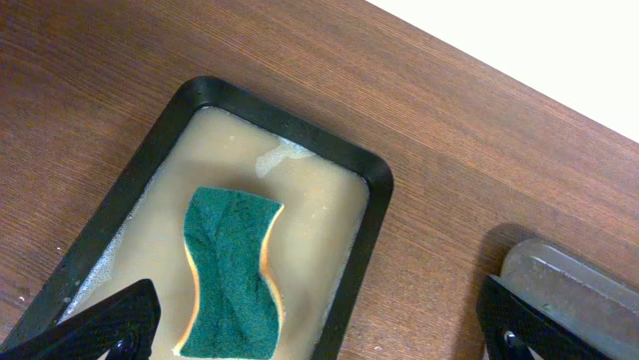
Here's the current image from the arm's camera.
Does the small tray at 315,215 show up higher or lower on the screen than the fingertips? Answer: higher
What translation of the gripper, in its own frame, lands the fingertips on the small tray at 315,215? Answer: 0.4 centimetres left; 8.0 centimetres down; 17.2 centimetres forward
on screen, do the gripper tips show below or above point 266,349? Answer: above
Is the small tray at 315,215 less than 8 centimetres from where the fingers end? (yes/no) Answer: no
